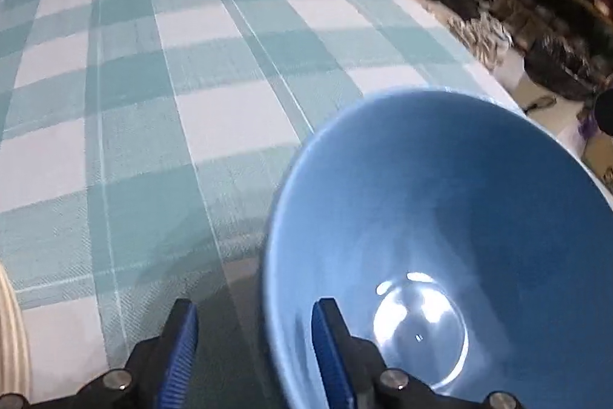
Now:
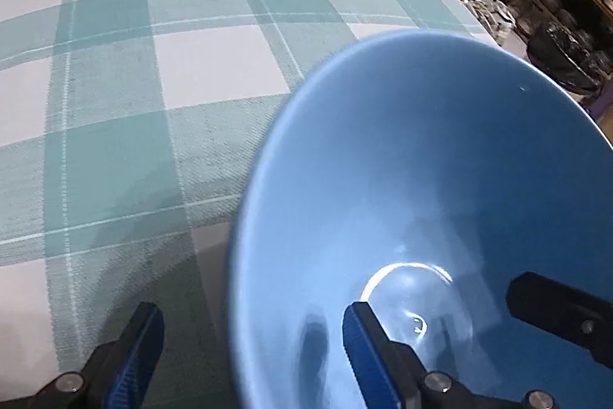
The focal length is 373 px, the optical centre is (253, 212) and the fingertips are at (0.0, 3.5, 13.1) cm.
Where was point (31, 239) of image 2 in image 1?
[82, 279]
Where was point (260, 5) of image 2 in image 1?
[267, 60]
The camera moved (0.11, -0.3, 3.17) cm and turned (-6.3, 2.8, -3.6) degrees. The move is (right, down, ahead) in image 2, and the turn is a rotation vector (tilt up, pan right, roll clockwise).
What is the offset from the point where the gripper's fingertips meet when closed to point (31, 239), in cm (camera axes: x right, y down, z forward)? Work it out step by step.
In image 1: (82, 279)
Lens distortion: too large to triangulate
Depth by eye: about 16.4 cm
Right of the camera: about -11.2 cm
Down from the camera: about 1.4 cm
From the fingertips = (right, down, depth) - fingertips = (-11.2, 1.4, 16.4) - (0.0, 3.5, 13.1) = (-11.2, -2.1, 3.3) cm
Between the fingers? no
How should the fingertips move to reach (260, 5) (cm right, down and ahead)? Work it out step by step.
In image 1: (267, 60)
Lens distortion: too large to triangulate
Depth by eye: about 26.6 cm
Right of the camera: about 0.6 cm
Down from the camera: about -16.5 cm
From the fingertips = (right, down, depth) - fingertips = (0.6, -16.5, 26.6) - (0.0, 3.5, 13.1) = (0.6, -20.0, 13.5) cm
Between the fingers? no
